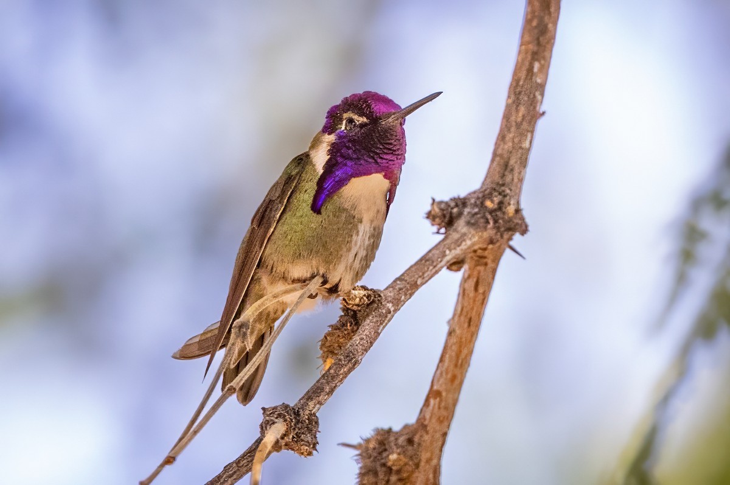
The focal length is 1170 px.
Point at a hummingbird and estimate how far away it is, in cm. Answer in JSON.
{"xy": [312, 227], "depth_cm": 24.9}
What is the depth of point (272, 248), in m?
0.253
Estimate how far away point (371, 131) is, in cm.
24.5
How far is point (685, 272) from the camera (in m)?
0.257
